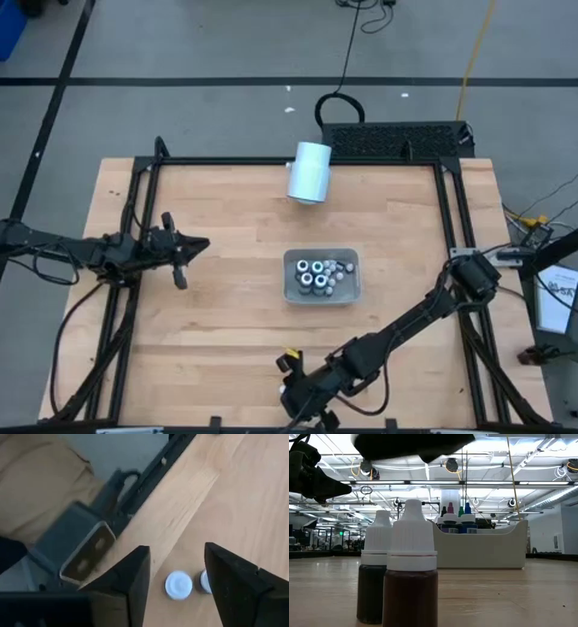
Prompt: What depth does the camera see the black frame rail at pixel 144,480 at? In m, please. Round it.
Response: approx. 0.20 m

Prompt: Side of the black frame rail at pixel 144,480 with respect to the end effector: left or right?
Response: left

